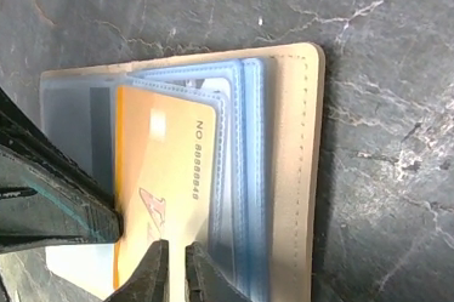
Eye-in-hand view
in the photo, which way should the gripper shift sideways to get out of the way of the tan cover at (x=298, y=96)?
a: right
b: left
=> b
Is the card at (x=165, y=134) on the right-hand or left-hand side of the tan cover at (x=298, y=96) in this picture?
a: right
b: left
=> b
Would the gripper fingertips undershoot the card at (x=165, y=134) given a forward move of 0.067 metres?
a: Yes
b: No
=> b
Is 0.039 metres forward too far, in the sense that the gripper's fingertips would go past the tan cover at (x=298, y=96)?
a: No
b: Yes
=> b
